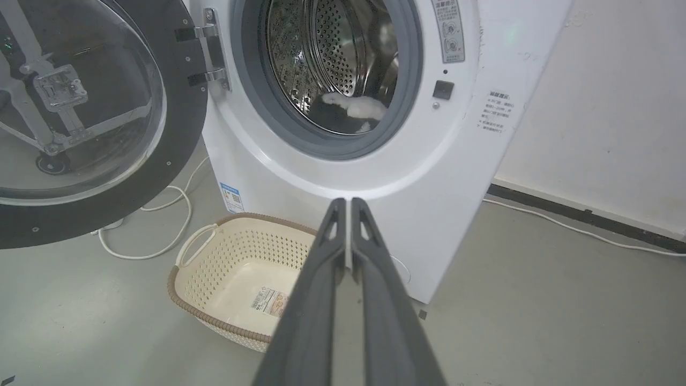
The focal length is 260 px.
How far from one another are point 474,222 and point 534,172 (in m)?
0.25

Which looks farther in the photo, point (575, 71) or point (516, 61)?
point (575, 71)

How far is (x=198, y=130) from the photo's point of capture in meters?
0.50

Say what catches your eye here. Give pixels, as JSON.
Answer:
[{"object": "white cable", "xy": [177, 239]}]

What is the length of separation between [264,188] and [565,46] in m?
0.83

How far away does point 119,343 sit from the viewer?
52.9 cm

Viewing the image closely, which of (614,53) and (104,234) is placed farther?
(104,234)

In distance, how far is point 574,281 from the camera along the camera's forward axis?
67.4 cm

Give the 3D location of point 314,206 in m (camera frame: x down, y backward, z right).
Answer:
(0.032, -0.575, -0.055)

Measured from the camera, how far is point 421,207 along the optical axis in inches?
17.29

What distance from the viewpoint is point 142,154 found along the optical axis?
427mm

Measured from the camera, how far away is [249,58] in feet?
1.57

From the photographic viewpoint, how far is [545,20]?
9.58 inches

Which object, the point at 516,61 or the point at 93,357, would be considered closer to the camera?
the point at 516,61

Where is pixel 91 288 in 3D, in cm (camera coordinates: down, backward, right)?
(23.7, -62.0, -60.9)

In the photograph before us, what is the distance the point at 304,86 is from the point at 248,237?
0.39 m

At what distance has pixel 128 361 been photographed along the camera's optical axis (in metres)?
0.50

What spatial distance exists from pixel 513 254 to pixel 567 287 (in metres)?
0.14
